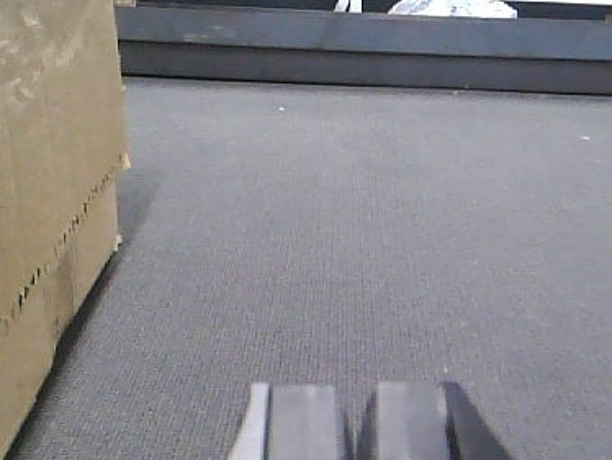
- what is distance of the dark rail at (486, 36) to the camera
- Maybe 100.0 cm.
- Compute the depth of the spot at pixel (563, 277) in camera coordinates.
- I'd say 50.5 cm.
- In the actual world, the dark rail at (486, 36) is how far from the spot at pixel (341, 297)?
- My estimate is 62.5 cm.
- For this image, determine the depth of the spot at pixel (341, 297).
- It's 47.9 cm away.
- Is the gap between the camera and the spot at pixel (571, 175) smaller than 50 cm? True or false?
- False.
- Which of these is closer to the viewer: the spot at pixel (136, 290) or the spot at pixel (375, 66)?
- The spot at pixel (136, 290) sits closer.
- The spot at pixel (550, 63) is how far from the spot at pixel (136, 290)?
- About 71.0 cm apart.
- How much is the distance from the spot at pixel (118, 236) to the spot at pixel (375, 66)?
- Somewhere around 56.5 cm.
